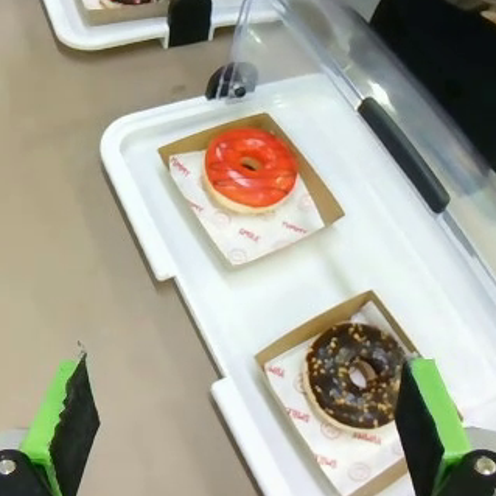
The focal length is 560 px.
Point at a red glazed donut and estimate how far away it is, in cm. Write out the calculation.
Position in the image: (252, 171)
Edges: (204, 171), (296, 171)
Size in pixels = 296 − 204 = 92 px
Real size ≈ 8.7 cm
Depth = focal length × real size ÷ size in pixels = 560 × 8.7 ÷ 92 = 53.0 cm
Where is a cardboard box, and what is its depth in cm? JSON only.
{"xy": [369, 303], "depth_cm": 47.7}
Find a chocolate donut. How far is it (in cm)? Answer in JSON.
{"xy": [359, 350], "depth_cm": 44.7}
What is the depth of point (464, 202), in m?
0.341
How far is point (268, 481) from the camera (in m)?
0.391
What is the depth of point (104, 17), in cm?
63.9
